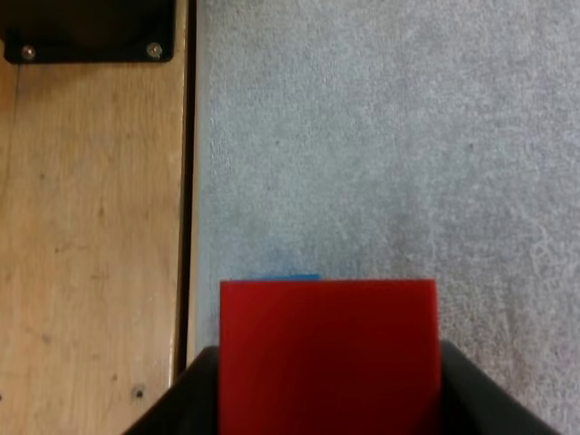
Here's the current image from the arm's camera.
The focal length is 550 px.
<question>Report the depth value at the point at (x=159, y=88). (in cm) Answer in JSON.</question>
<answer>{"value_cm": 29.9}</answer>
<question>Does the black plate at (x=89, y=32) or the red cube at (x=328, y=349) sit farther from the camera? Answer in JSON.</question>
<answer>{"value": "black plate"}</answer>
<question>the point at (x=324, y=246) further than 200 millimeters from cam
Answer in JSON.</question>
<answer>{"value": true}</answer>
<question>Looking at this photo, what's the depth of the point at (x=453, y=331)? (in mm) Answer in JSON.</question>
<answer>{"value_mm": 272}</answer>
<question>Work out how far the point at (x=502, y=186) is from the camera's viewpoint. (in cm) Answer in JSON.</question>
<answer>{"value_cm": 28.7}</answer>
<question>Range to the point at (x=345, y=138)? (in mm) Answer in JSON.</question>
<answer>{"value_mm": 294}</answer>
